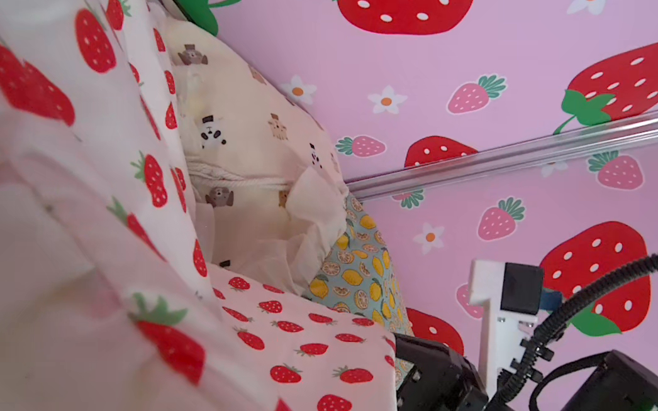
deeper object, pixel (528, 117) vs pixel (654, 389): Pixel (528, 117)
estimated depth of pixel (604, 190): 71.4 centimetres
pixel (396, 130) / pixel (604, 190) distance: 36.9 centimetres
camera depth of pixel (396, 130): 77.8 centimetres
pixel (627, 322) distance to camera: 61.9 centimetres
